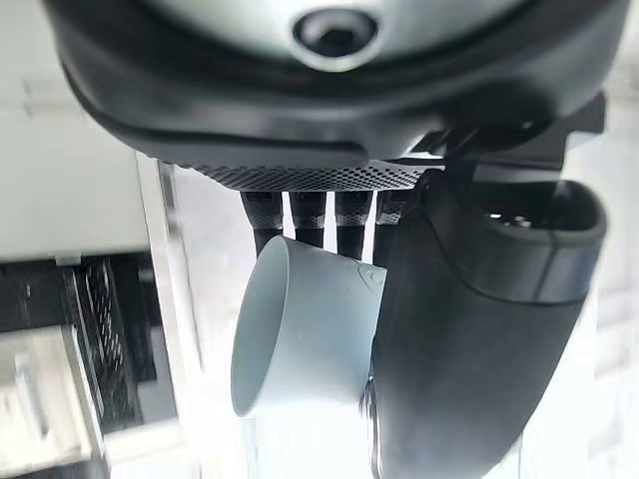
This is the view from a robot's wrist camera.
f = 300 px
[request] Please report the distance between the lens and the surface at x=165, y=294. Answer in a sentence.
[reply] In camera coordinates, the surface at x=165, y=294 has a depth of 88 cm.
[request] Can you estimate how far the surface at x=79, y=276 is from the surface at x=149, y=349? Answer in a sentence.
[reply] As the crow flies, the surface at x=149, y=349 to the surface at x=79, y=276 is 28 cm.
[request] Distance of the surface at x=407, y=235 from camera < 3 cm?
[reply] No.
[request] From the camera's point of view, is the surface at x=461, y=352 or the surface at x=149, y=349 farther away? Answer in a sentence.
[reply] Between the surface at x=149, y=349 and the surface at x=461, y=352, the object deeper in the scene is the surface at x=149, y=349.
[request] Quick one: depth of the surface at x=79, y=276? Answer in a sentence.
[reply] From the lens, the surface at x=79, y=276 is about 82 cm away.
